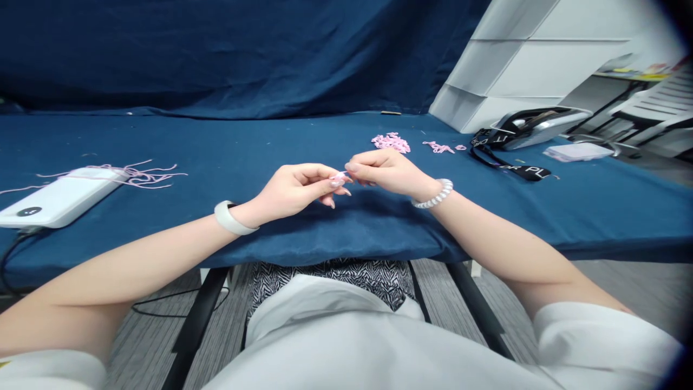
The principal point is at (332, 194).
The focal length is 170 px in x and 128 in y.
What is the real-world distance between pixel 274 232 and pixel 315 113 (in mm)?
615

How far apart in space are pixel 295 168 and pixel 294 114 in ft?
1.759

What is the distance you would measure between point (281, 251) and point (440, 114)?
0.789m

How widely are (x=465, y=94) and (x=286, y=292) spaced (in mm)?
834

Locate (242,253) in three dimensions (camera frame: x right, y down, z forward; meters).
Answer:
(-0.120, 0.104, 0.227)

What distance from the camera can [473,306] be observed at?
304 millimetres

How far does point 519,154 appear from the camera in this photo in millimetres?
458

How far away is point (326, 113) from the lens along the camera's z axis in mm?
647

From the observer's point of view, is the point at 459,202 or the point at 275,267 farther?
the point at 275,267

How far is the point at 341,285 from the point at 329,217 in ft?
0.636

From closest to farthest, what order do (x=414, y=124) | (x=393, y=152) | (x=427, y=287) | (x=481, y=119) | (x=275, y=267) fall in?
1. (x=393, y=152)
2. (x=275, y=267)
3. (x=481, y=119)
4. (x=414, y=124)
5. (x=427, y=287)

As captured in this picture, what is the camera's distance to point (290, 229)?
0.827ft

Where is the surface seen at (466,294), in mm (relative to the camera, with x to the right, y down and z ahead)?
(248, 247, 315)

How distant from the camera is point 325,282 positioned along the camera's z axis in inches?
13.31

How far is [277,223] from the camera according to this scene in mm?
260

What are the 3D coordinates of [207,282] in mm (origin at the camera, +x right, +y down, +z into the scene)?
(-233, 218, 317)

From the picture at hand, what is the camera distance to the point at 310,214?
0.274m

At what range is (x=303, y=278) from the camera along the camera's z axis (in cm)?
37.0

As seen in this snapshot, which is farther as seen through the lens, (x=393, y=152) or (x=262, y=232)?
(x=262, y=232)

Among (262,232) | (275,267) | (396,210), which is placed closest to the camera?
(262,232)

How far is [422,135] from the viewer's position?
1.730 ft

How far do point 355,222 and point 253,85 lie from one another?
0.652m

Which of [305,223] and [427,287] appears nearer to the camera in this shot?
[305,223]
